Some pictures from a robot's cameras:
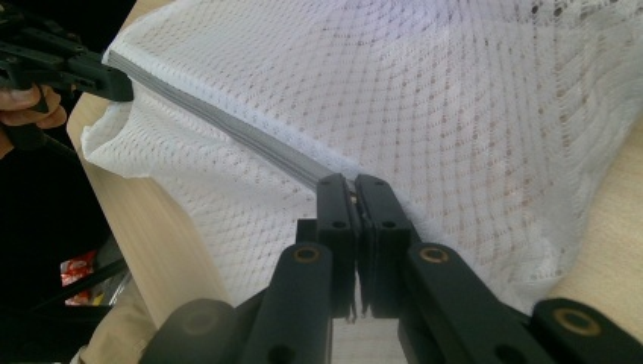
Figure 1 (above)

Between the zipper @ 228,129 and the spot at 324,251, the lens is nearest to the spot at 324,251.
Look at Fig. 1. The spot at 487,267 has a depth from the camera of 0.100 m.
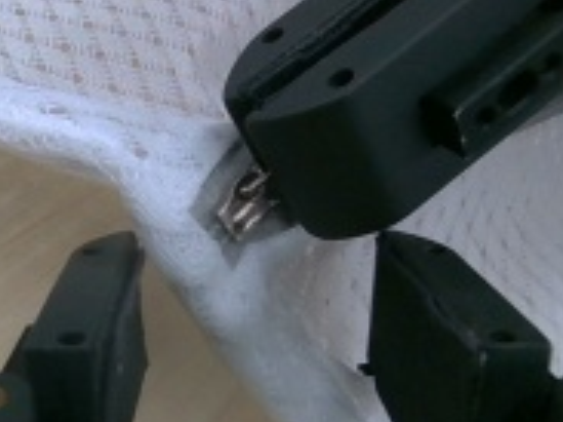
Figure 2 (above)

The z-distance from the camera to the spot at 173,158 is 0.090 m.
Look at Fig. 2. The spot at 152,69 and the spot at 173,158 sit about 0.086 m from each other.
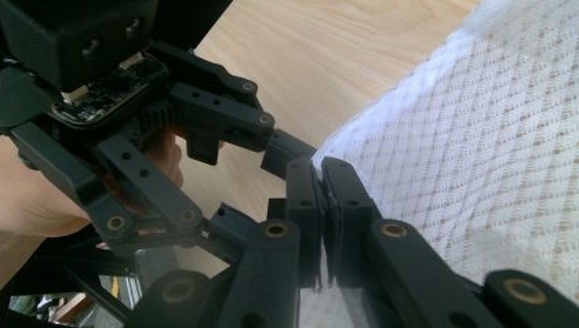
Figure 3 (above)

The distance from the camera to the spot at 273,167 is 0.157 m.
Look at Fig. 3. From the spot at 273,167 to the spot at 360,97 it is 0.081 m.
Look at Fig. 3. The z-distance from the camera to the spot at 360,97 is 0.196 m.
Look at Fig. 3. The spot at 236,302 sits 0.048 m from the camera.
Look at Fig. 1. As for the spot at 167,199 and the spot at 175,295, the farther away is the spot at 167,199.
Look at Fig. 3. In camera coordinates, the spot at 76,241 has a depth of 1.247 m.
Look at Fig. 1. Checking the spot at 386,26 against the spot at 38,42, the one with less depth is the spot at 386,26.
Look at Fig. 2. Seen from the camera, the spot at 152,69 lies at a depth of 0.169 m.
